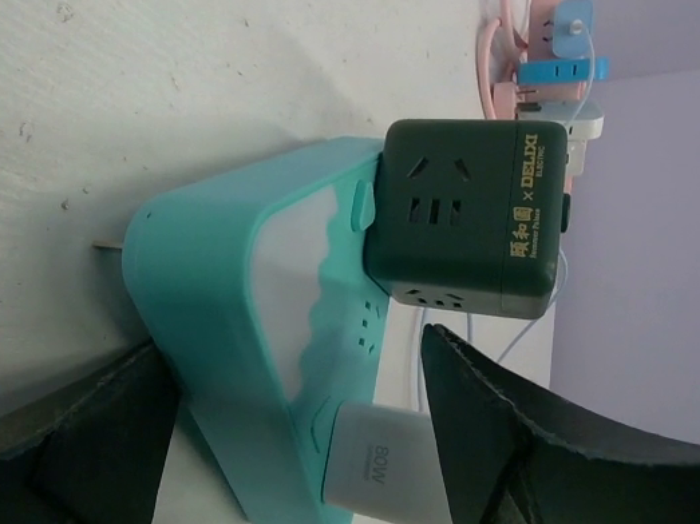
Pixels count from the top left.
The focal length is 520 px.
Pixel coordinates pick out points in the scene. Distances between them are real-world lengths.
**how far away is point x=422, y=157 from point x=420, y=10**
6.9 inches

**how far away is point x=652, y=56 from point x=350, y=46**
27.3 inches

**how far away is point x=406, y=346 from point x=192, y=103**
7.4 inches

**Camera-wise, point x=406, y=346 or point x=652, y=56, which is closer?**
point x=406, y=346

